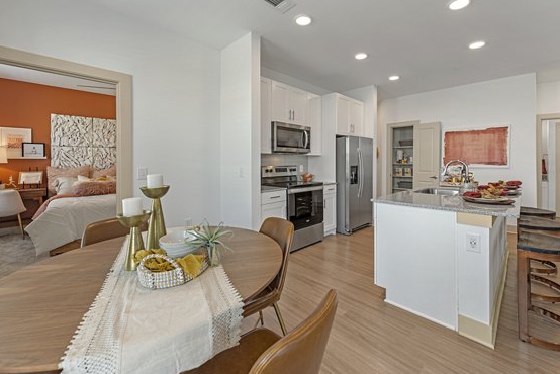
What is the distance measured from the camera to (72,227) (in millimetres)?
3361

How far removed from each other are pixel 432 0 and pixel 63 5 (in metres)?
3.36

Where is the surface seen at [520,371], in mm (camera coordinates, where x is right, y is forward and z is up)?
(1374, 1450, -1053)

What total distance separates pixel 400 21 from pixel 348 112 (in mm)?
1946

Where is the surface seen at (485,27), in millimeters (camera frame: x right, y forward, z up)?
(2320, 2777, 1796)

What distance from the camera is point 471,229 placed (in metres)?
1.72

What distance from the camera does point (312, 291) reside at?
2.43 meters

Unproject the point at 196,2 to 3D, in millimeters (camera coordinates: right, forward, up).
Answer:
(-779, 2361, 1731)

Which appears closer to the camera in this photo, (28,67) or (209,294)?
(209,294)

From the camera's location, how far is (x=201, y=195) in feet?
10.7

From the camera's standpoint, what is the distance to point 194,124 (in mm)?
3137

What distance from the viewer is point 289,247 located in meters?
1.46

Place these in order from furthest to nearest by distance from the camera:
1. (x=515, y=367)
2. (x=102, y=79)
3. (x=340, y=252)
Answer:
(x=340, y=252) > (x=102, y=79) > (x=515, y=367)

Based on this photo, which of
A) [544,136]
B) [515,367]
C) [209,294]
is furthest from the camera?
[544,136]

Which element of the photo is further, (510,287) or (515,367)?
(510,287)

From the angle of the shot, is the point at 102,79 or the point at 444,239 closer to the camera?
the point at 444,239

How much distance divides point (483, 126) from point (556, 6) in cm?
264

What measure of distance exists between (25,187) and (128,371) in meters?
5.88

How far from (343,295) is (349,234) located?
2117mm

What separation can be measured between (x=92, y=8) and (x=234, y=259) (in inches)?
111

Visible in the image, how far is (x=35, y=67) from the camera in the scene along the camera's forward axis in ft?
7.21

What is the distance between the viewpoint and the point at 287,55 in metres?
3.54

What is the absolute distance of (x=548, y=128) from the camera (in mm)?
5322
